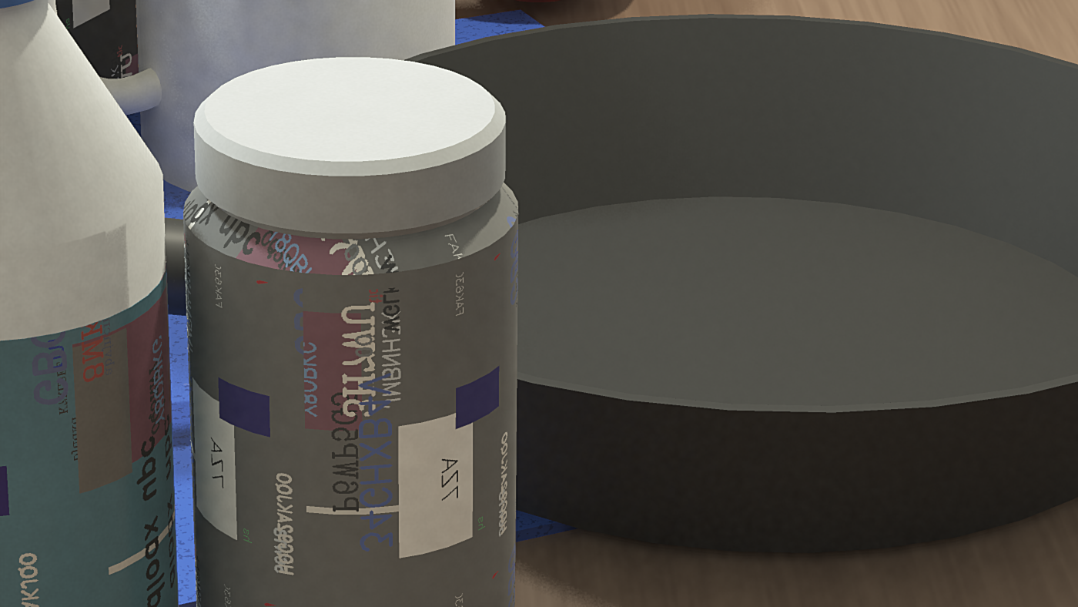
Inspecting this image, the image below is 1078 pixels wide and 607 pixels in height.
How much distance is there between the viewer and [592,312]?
33.50 inches

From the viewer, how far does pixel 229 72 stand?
0.907 meters

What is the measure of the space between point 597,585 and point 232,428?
0.395 feet

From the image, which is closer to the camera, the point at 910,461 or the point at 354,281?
the point at 354,281

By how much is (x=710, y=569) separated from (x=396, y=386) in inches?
5.24

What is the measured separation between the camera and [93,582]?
63.7cm

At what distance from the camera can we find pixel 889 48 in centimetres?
91.7

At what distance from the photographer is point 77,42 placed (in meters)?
0.957

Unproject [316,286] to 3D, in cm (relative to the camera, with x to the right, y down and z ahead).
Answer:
(-4.0, -0.3, 62.8)

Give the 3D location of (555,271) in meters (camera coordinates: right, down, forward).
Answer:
(0.004, -0.008, 0.873)

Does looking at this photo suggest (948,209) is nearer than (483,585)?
No

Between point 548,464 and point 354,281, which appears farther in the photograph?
point 548,464

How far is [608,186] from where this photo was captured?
91.3 centimetres

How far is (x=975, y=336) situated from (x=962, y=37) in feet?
0.345

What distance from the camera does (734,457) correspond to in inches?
28.40

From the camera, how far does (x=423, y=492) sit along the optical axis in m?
0.648

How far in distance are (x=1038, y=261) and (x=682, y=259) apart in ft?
0.294
